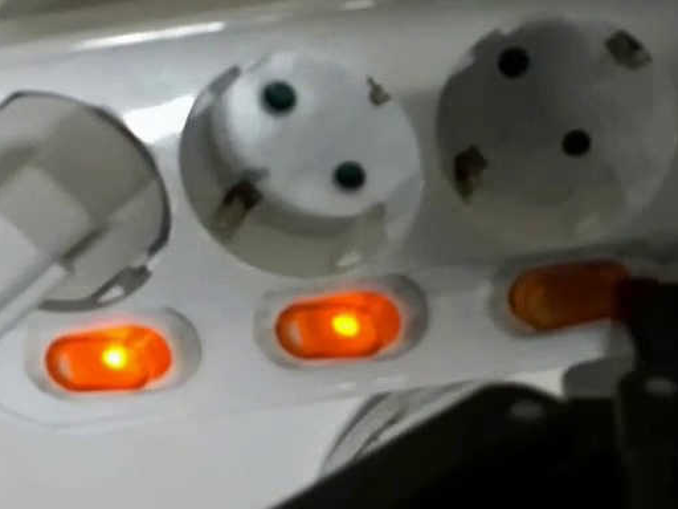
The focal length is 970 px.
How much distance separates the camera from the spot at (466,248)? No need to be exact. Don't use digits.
Seventeen centimetres.

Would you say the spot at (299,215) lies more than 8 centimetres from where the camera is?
Yes.

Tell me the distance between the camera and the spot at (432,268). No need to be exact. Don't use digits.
Seventeen centimetres.

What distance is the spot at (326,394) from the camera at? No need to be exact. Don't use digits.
Eighteen centimetres.

